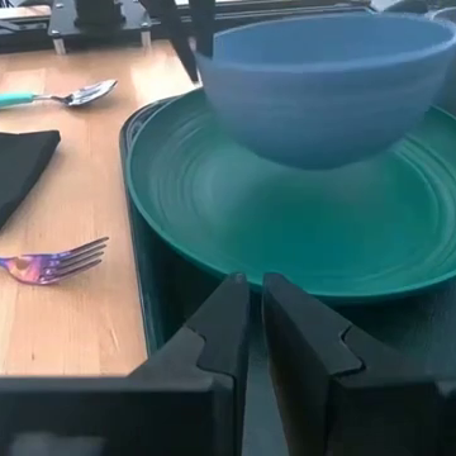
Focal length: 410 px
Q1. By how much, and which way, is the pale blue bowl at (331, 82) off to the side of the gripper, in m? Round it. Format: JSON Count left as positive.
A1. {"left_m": -0.04}

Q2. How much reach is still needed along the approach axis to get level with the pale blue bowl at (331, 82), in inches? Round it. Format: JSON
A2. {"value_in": 4}

